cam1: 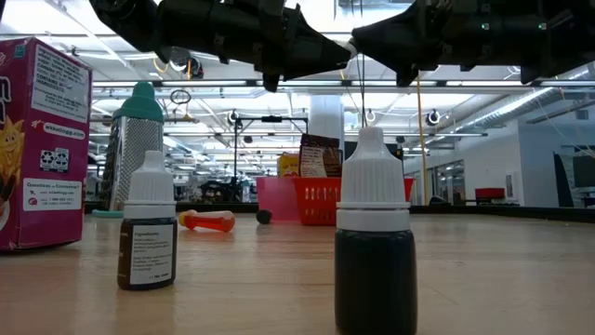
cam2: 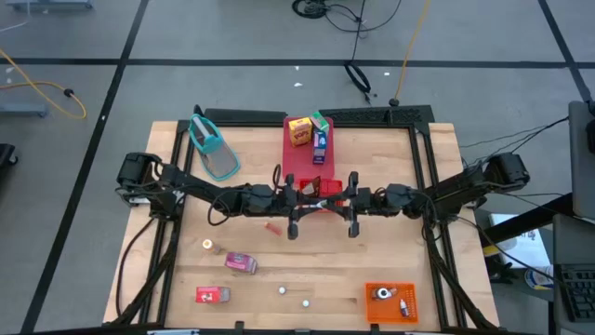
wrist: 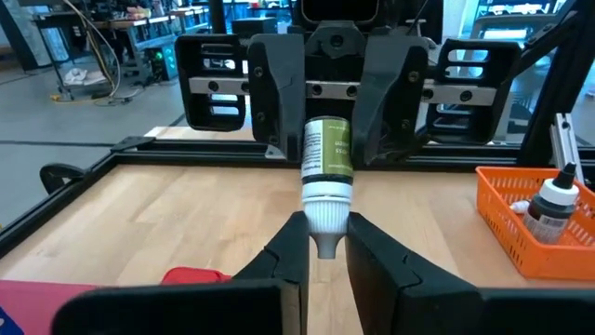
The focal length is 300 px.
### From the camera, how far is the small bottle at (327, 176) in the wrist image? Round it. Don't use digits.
Ten centimetres.

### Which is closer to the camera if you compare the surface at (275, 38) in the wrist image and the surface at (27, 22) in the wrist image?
The surface at (275, 38) in the wrist image.

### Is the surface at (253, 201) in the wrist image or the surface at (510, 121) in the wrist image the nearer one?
The surface at (253, 201) in the wrist image.

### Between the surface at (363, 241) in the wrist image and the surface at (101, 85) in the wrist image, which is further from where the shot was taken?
The surface at (101, 85) in the wrist image.

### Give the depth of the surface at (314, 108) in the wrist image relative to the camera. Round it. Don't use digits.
Eighteen centimetres.

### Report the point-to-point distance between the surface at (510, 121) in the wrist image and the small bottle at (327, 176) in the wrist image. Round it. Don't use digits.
One hundred ninety-eight centimetres.

